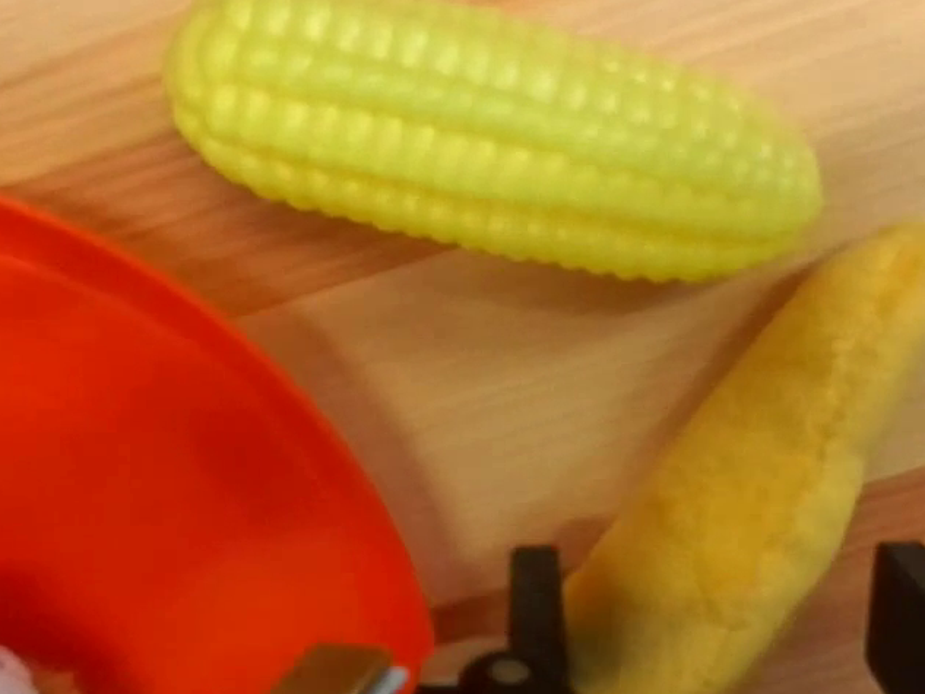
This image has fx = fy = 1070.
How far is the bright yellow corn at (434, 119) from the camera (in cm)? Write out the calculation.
Actual size ≈ 9.1 cm
Edge pixels: (168, 58), (820, 208)
Apparent size = √((820 - 168)² + (208 - 58)²) = 669 px
Depth = focal length × actual size / apparent size = 1070 × 9.1 / 669 = 14.6 cm
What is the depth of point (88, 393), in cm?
17.9
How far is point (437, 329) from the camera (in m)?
0.178
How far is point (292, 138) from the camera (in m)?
0.139
